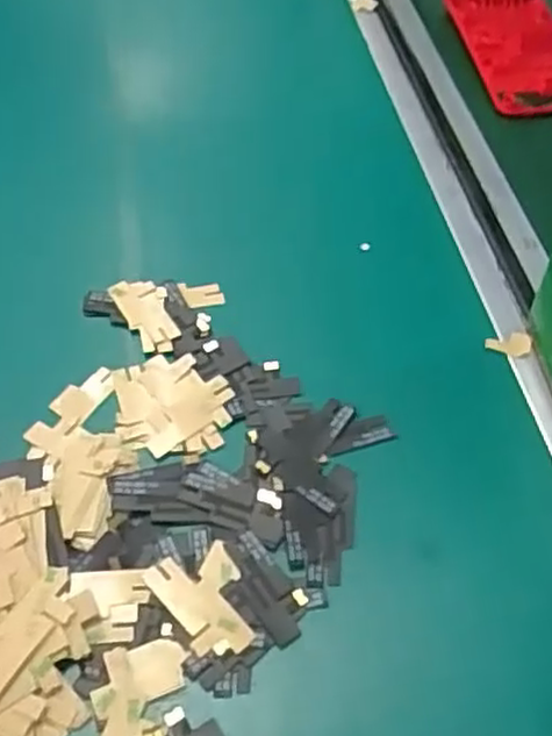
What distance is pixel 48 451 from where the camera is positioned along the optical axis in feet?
1.006

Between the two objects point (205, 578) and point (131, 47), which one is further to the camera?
point (131, 47)

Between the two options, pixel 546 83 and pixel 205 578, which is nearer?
pixel 205 578

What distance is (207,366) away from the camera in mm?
330

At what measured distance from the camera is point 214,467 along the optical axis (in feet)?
0.986

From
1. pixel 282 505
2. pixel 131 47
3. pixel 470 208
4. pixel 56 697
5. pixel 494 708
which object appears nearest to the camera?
pixel 56 697

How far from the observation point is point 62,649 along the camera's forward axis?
25.7 centimetres

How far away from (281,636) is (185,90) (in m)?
0.919

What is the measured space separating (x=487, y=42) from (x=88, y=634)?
0.376 m

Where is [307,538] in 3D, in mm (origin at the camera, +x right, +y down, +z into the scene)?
(11, 60, 287)

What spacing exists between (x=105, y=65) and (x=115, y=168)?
0.742 feet

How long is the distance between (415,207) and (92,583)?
2.626 feet

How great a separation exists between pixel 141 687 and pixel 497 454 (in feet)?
2.072

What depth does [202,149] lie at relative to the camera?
44.67 inches

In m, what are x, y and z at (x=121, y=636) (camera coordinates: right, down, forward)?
(-0.049, 0.085, 0.264)

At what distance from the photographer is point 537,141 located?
429 mm

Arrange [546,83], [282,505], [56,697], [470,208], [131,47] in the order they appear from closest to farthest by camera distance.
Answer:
[56,697], [282,505], [470,208], [546,83], [131,47]

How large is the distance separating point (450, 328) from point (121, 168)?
21.07 inches

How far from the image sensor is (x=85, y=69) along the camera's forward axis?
3.288 ft

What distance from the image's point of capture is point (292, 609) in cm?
27.3

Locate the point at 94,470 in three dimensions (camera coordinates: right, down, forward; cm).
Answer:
(-6.5, 3.7, 29.6)

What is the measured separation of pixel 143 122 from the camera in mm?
1138

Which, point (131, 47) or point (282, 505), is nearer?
point (282, 505)
